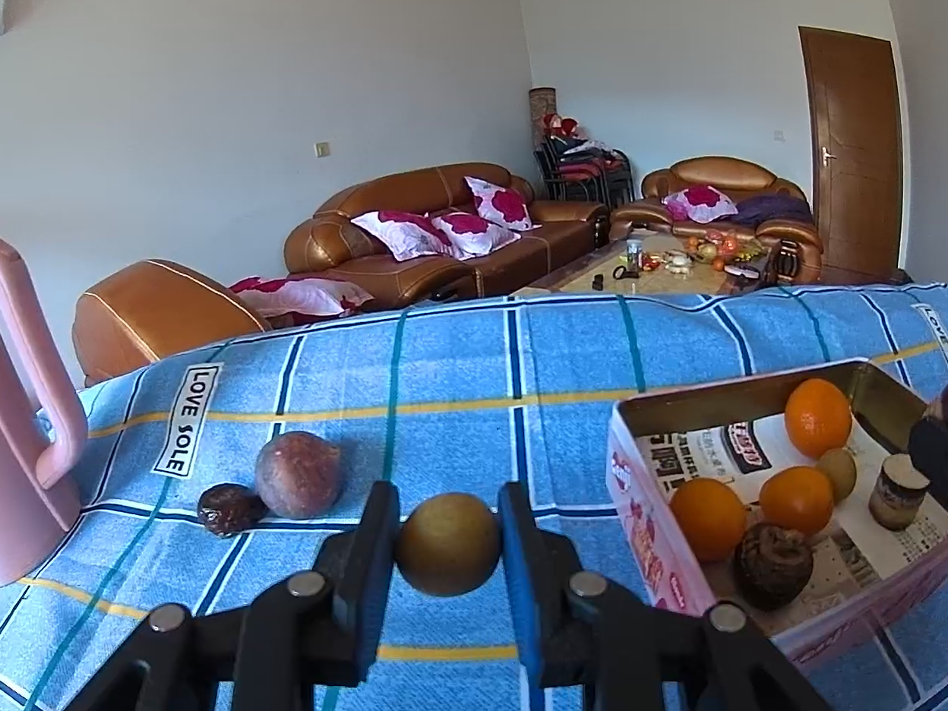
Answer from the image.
### Estimate the distance from the camera to the yellow-brown round fruit. Report lengths in centimeters. Digits only.
10.1

### Width across the yellow-brown round fruit, please. Report lengths in centimeters. Digits only.
2.4

### Which has more distance from the camera: the pink tin or the blue checked counter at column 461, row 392?
blue checked counter

### Kindly provide the distance between the yellow-brown round fruit at column 447, row 545 and the blue checked counter. Report lengths in centimeters. Digits only.
19.4

